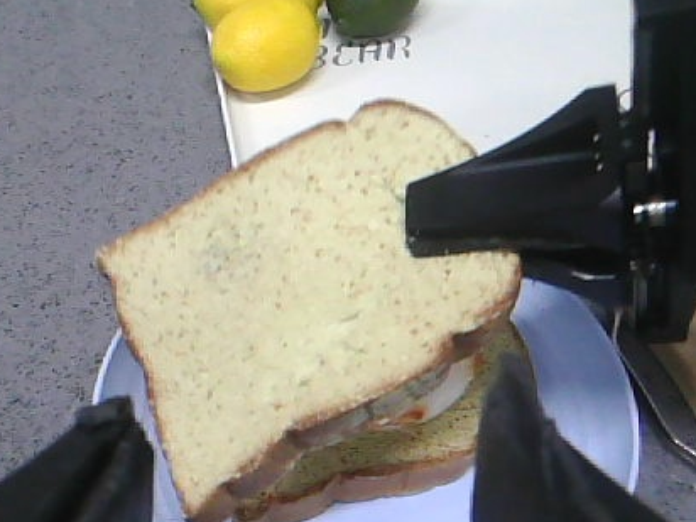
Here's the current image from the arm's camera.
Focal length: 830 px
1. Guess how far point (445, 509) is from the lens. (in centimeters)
34.0
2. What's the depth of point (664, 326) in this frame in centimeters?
27.5
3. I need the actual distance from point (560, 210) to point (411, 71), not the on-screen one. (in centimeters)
34.2
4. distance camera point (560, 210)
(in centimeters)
25.3
